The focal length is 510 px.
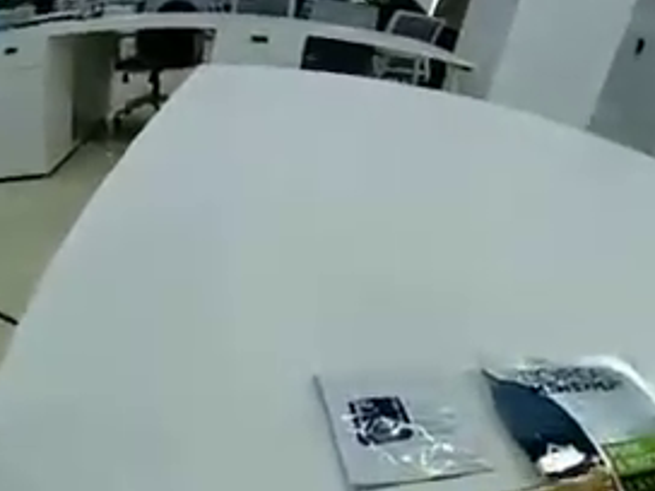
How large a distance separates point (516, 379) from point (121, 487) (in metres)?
0.182

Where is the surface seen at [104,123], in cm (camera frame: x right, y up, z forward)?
(-136.8, 82.3, 288.7)

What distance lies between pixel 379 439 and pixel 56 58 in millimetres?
2489

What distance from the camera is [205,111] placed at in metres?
0.583

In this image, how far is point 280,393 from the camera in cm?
19.9

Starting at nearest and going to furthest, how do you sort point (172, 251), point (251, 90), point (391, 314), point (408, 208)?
point (391, 314), point (172, 251), point (408, 208), point (251, 90)

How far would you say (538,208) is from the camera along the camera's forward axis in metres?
0.465

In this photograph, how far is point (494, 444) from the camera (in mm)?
188

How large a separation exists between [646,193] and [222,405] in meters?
0.740

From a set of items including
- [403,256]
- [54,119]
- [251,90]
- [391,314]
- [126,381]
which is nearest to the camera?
[126,381]

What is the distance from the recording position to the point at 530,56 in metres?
2.464

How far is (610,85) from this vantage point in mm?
3125

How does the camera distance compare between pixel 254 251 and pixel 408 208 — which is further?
pixel 408 208

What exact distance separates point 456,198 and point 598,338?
195 millimetres

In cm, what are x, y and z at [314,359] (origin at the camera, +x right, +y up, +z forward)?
(-0.6, -5.0, 22.0)

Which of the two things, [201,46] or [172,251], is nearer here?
[172,251]

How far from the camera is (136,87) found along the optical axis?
3169mm

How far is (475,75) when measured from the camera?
2.692 m

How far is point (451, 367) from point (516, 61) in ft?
8.663

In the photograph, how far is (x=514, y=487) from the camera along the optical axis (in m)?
0.168

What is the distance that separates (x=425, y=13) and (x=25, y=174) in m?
2.578

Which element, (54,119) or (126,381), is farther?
(54,119)

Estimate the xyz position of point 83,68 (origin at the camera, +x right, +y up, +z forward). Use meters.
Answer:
(-1.294, 1.015, 2.376)
